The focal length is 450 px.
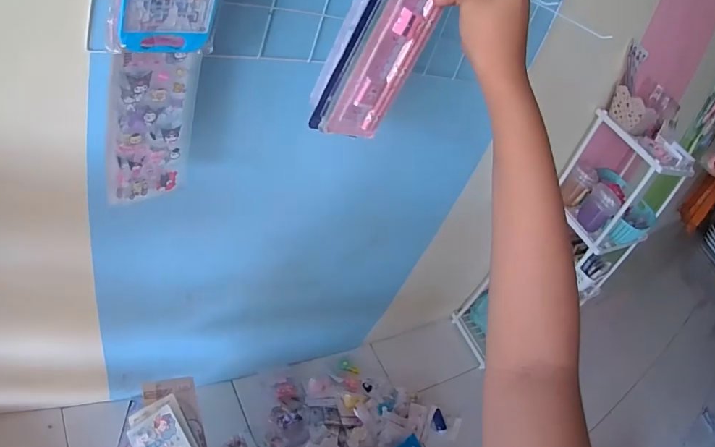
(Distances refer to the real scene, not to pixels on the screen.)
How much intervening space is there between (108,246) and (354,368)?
0.717 meters

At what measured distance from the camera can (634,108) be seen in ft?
2.687

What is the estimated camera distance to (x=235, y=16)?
1.278 feet

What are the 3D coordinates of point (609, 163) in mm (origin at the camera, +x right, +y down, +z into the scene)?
(873, -198, 1338)

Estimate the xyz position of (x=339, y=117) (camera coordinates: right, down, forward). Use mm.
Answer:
(-16, -103, 429)

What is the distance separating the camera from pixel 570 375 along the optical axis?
30.3cm

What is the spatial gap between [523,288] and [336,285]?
57.0 cm

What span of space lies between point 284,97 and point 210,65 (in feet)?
0.325

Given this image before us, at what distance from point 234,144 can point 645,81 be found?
102.9cm

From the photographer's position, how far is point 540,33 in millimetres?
635

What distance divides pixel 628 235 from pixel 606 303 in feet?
3.169

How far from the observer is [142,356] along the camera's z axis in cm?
72.6

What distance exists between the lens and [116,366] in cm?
70.8

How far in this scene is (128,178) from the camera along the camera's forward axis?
350 millimetres

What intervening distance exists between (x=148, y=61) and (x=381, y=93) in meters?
0.223

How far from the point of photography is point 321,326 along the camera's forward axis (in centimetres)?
95.7

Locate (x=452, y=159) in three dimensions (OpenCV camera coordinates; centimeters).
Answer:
(16.8, -11.1, 76.6)

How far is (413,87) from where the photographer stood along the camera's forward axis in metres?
0.582
